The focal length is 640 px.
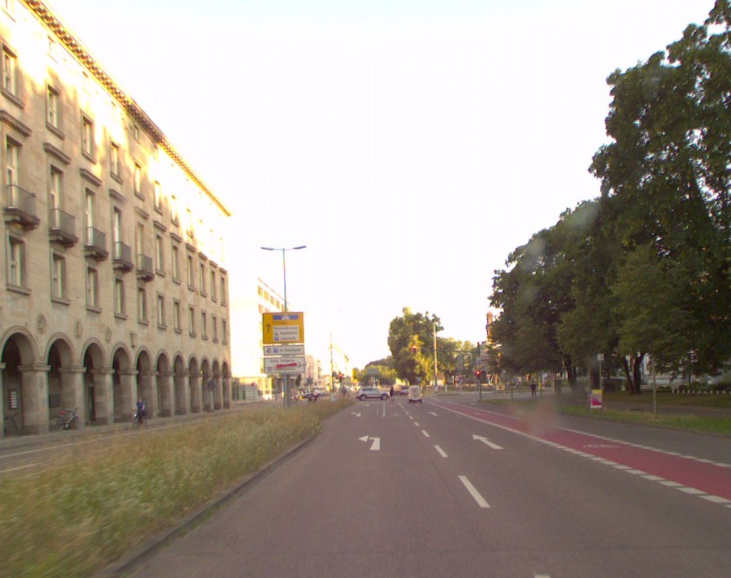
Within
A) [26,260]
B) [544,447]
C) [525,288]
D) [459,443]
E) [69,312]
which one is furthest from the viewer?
[525,288]

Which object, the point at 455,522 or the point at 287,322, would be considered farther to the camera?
the point at 287,322

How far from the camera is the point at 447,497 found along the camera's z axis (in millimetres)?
8261

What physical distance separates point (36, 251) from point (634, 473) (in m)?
28.7

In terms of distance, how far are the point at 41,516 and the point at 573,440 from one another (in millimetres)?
14318

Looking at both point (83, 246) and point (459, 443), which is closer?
point (459, 443)

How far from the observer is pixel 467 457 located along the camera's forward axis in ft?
43.0

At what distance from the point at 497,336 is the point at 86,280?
33772 mm

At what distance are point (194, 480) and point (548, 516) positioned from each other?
421 centimetres

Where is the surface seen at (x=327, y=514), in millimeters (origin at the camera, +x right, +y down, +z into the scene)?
(-443, 2624, 7232)

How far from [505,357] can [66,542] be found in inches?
2026

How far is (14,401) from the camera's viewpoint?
33.3 m

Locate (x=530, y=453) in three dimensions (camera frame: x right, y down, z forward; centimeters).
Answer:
(367, 361, 1376)

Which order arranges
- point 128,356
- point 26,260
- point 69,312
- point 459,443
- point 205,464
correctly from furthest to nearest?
point 128,356 → point 69,312 → point 26,260 → point 459,443 → point 205,464

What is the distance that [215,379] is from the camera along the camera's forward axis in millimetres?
61795

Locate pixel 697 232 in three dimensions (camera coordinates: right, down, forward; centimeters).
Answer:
(1468, -235, 2848)

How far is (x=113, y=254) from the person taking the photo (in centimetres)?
3908

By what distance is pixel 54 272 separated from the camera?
3297cm

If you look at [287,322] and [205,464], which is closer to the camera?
[205,464]

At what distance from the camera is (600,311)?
41.2 metres

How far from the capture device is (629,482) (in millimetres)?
9409

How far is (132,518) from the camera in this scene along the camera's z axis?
5874 millimetres

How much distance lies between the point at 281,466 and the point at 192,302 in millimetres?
44406
